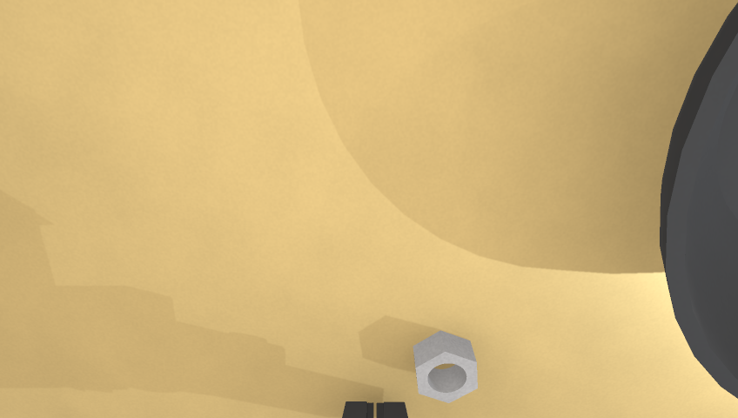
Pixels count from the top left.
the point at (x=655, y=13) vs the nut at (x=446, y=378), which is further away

The nut at (x=446, y=378).

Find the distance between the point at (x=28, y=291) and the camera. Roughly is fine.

Around 11cm.

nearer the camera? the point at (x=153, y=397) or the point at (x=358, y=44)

The point at (x=358, y=44).

